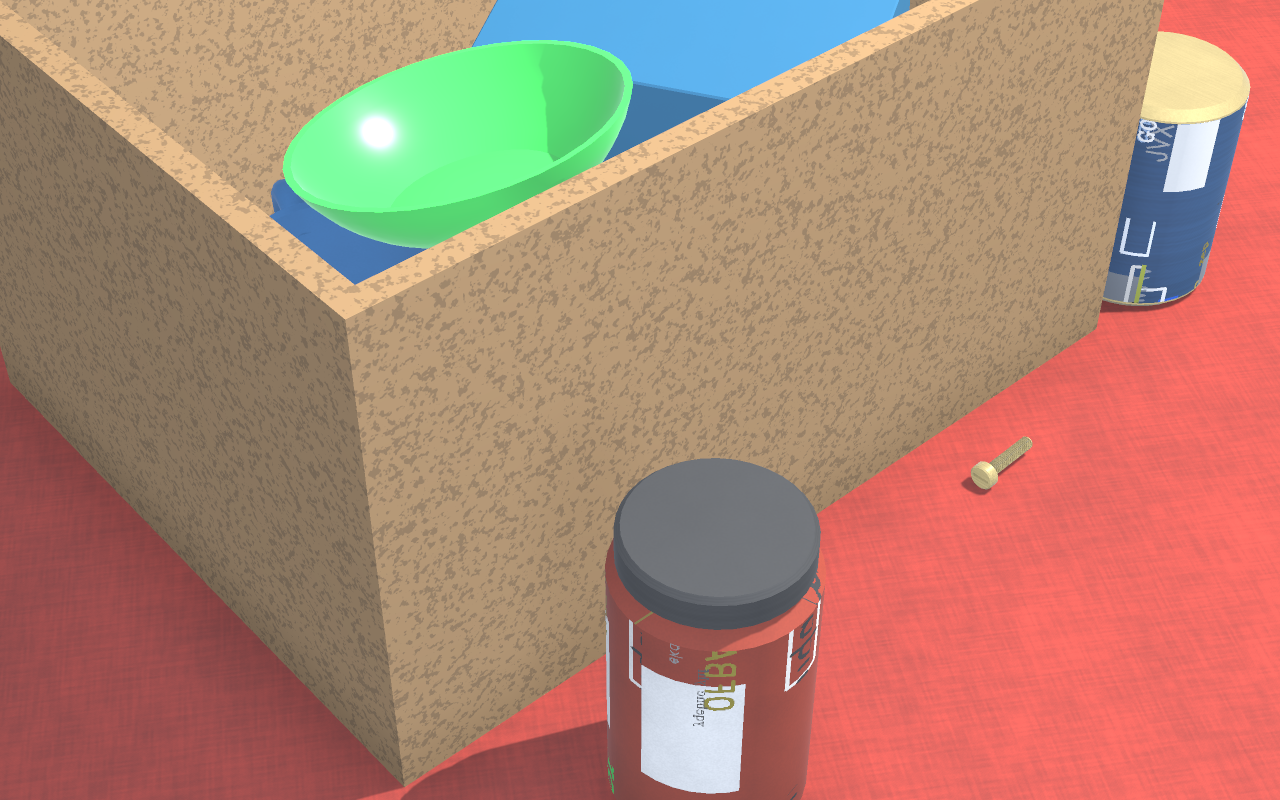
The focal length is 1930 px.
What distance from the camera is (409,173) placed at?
74.4 cm

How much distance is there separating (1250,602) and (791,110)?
0.290 metres

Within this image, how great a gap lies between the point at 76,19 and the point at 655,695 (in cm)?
37.7

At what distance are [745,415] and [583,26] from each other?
0.182m

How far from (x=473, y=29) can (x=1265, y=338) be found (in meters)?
0.404

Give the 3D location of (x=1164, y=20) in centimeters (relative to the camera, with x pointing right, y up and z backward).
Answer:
(30.3, 21.9, -111.4)

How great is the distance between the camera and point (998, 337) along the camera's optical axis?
2.762 ft

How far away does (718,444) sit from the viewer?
0.731m

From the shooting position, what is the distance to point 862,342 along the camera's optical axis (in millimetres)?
765

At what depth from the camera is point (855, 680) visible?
744mm

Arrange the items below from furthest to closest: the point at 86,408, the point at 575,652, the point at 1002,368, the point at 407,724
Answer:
the point at 1002,368
the point at 86,408
the point at 575,652
the point at 407,724

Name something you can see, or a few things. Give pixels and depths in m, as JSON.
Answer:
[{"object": "bolt", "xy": [991, 470], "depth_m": 0.817}]

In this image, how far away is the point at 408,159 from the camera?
0.748m

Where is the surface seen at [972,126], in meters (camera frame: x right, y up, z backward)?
(0.127, 0.105, -0.738)

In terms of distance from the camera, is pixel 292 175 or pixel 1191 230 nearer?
pixel 292 175

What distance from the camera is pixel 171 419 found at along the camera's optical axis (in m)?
0.721

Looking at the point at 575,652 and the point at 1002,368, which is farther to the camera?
the point at 1002,368

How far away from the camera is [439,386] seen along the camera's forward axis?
1.979 feet
